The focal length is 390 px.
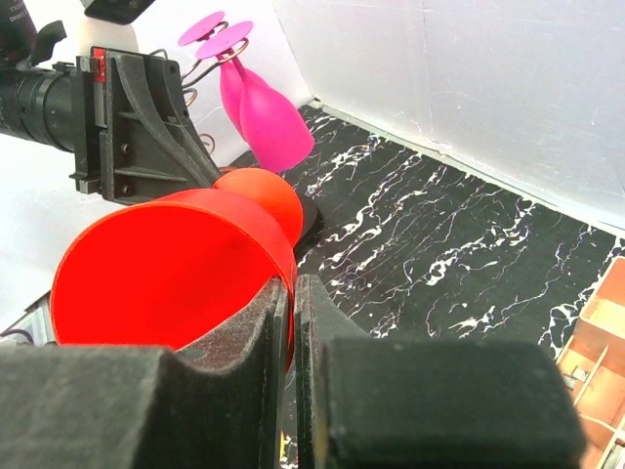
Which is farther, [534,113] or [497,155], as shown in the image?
[497,155]

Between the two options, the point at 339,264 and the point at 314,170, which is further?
the point at 314,170

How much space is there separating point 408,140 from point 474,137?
14.6cm

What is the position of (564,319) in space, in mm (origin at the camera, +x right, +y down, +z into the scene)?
(298, 96, 450)

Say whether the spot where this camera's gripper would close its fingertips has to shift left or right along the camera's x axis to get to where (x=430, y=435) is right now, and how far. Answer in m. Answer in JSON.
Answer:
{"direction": "right", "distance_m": 0.017}

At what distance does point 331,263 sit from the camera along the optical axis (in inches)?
24.56

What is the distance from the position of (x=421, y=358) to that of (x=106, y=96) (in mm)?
278

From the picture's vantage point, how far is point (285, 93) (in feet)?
3.09

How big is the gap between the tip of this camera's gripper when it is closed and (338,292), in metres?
0.44

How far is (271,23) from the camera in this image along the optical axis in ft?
2.76

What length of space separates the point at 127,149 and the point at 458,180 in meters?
0.53

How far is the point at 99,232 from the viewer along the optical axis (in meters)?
0.14

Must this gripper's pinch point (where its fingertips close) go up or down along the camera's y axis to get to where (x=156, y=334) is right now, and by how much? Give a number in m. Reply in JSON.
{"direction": "down", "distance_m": 0.026}

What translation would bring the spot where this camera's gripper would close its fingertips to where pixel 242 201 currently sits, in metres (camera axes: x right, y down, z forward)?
(-0.019, -0.031, -0.001)

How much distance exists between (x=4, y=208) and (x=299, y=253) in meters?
0.57

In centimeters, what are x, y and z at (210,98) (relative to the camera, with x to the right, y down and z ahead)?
(-22.6, -30.7, 84.2)

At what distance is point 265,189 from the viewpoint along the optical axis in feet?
0.90

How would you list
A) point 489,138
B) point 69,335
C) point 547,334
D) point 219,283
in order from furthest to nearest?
1. point 489,138
2. point 547,334
3. point 219,283
4. point 69,335

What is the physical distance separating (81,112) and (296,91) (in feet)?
2.53

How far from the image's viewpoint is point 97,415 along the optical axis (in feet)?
0.10

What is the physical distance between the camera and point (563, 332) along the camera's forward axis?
0.44 meters

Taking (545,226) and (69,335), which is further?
(545,226)

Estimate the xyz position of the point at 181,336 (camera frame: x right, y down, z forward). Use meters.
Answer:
(-0.061, 0.045, 0.176)

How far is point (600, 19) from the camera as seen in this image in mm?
378

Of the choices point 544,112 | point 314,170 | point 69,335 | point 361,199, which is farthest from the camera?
point 314,170

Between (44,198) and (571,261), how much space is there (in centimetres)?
91.1

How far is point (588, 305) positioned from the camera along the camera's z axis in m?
0.37
